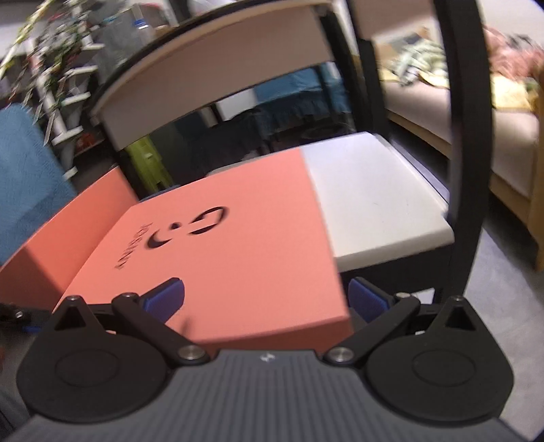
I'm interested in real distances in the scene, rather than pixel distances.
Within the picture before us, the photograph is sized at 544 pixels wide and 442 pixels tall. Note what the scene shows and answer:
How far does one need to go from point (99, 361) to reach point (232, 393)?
0.034 meters

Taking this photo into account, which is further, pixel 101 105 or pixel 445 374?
pixel 101 105

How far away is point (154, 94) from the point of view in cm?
50.8

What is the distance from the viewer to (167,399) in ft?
0.129

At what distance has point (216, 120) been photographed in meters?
1.165

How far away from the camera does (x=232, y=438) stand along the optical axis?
3.2 cm

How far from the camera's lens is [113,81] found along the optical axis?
0.468 m

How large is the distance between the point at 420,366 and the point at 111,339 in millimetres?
79

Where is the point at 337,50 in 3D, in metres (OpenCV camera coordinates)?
(0.119, -0.285, 0.344)

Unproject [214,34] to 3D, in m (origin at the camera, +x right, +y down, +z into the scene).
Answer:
(-0.109, -0.395, 0.427)

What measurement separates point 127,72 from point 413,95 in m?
0.927

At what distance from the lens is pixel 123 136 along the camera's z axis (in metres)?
0.577

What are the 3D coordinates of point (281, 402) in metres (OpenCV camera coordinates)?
(0.003, 0.036, 0.041)

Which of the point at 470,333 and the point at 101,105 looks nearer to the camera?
the point at 470,333

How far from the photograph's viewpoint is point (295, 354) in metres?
0.056

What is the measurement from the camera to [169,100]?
0.521 metres

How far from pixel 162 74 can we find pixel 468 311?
0.631 metres

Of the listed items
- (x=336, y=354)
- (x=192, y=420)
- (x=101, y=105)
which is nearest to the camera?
(x=192, y=420)

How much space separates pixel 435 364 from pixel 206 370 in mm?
55

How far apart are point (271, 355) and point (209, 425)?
0.025 m

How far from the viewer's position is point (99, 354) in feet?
0.155

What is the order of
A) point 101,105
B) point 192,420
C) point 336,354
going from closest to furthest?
point 192,420, point 336,354, point 101,105
